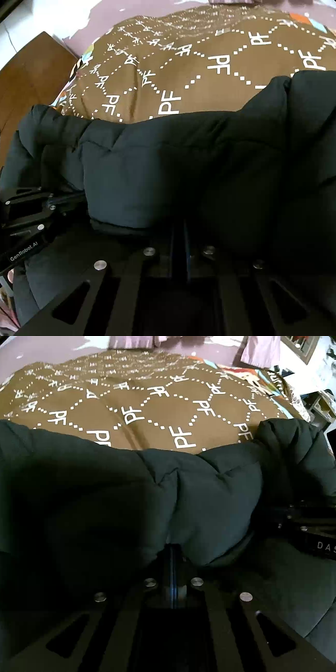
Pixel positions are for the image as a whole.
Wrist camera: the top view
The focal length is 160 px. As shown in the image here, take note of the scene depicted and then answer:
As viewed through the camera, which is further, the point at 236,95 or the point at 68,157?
the point at 68,157

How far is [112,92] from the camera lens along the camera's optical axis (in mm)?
207

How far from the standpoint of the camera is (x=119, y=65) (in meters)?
0.232

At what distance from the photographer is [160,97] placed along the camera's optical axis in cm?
16.2

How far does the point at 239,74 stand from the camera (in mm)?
122

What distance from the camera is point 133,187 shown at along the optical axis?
10.5 cm

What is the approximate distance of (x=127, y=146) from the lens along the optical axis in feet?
0.391

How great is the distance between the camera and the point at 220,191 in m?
0.094

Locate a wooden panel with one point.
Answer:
(22, 85)

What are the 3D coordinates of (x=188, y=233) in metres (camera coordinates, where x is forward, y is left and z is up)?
(0.087, -0.012, -0.038)

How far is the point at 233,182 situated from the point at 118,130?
107 mm

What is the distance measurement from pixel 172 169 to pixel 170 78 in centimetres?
12.3

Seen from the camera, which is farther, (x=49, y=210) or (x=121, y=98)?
(x=121, y=98)

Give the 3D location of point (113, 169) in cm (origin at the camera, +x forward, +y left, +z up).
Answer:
(11.7, 4.1, -0.1)

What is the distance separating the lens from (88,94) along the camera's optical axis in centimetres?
22.2

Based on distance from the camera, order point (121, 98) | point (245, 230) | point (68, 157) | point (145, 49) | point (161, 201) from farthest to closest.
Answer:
point (145, 49), point (121, 98), point (68, 157), point (161, 201), point (245, 230)

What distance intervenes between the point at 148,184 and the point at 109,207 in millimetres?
41

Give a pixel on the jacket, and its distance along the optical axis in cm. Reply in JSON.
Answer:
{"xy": [165, 163], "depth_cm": 10.1}

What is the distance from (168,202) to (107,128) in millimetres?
94
